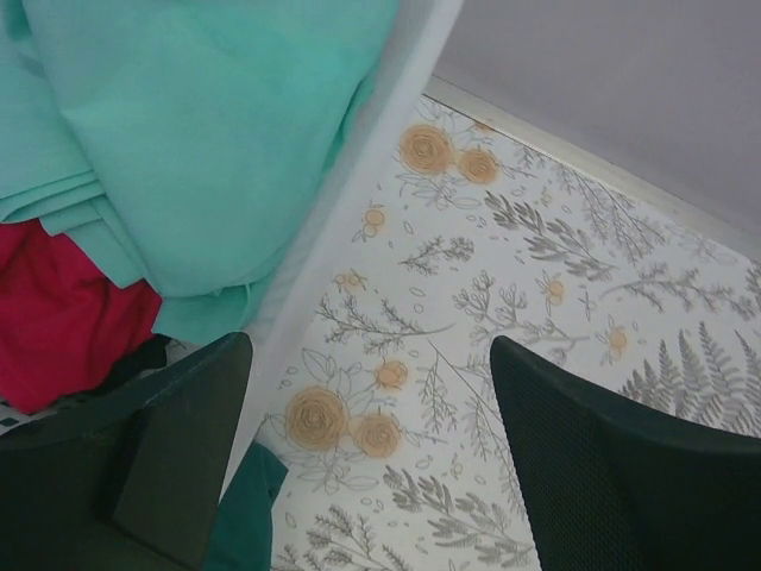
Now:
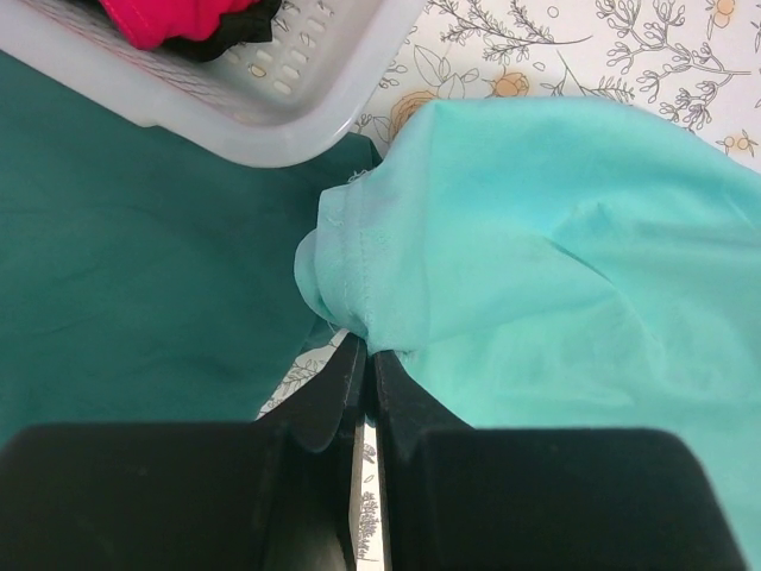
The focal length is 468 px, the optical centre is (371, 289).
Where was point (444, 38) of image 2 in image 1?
[328, 340]
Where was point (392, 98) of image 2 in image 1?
[287, 396]
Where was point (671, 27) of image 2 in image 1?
[517, 310]
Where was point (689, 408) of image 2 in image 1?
out of view
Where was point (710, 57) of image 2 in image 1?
[554, 329]
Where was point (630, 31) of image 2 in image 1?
[485, 316]
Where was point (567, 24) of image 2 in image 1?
[432, 316]
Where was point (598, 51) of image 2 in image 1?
[462, 335]
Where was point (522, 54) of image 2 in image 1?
[397, 345]
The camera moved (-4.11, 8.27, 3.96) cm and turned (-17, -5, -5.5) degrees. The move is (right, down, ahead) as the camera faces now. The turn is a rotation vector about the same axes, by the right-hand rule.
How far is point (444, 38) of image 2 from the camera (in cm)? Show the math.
Match in image 1: (328, 340)
Lens distortion: small
Corrected for the turn = (328, 340) rotated by (17, 5, 5.5) degrees = (371, 198)
Parallax in y = 198 - 38 = 160 px
Pixels from centre = 198 - 289 = -91 px
Depth = (focal length * move down - pixels from centre * move ahead) / parallax = (468 * 8.27 - (-91) * 3.96) / 160 = (3870.36 - (-360.36)) / 160 = 4230.72 / 160 = 26.4 cm
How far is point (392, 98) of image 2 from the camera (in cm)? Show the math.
Match in image 1: (287, 396)
Lens distortion: small
Corrected for the turn = (287, 396) rotated by (17, 5, 5.5) degrees = (327, 249)
Parallax in y = 249 - 98 = 151 px
Pixels from centre = 249 - 289 = -40 px
Depth = (focal length * move down - pixels from centre * move ahead) / parallax = (468 * 8.27 - (-40) * 3.96) / 151 = (3870.36 - (-158.4)) / 151 = 4028.76 / 151 = 26.7 cm
